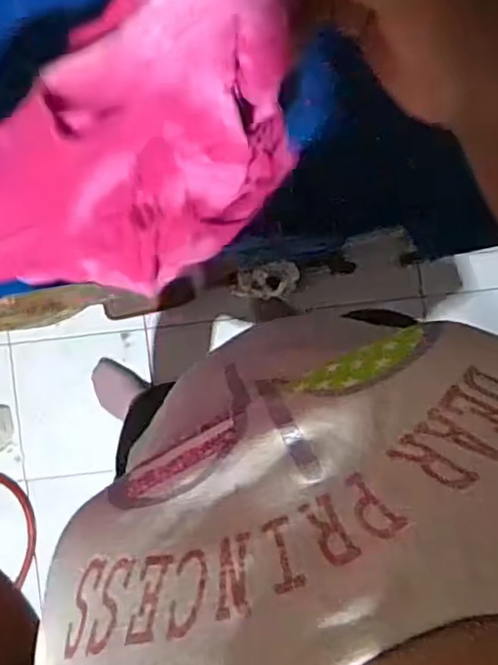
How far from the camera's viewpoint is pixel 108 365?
1.314m

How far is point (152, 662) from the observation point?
8.30 inches

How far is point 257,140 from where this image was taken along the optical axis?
0.314 metres

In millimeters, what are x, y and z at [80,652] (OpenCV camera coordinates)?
(-63, 119, 227)

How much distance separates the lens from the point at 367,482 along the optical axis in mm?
230

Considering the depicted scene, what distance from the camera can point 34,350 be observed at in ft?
4.237

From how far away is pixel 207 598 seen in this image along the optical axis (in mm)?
218

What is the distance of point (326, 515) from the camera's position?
0.745 feet

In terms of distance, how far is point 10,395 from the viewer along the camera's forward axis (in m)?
1.303

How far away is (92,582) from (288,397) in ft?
0.365

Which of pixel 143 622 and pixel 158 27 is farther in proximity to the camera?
pixel 143 622

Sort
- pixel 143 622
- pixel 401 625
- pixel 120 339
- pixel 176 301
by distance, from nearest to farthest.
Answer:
pixel 401 625, pixel 143 622, pixel 176 301, pixel 120 339

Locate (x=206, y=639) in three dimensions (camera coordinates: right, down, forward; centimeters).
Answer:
(-1.5, 10.3, 20.8)

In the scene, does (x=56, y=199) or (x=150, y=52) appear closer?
(x=150, y=52)

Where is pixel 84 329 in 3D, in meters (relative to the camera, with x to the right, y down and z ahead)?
(-0.354, -0.008, 1.291)

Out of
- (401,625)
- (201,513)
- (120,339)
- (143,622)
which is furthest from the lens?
(120,339)

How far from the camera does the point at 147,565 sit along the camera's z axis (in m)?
0.236

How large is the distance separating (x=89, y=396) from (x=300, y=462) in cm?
113.7

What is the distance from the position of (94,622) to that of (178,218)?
0.559 ft

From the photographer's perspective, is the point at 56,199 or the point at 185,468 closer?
the point at 56,199

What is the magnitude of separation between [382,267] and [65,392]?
2.368 ft

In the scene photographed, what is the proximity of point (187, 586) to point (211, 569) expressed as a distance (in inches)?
0.41

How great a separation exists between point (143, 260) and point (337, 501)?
5.27 inches
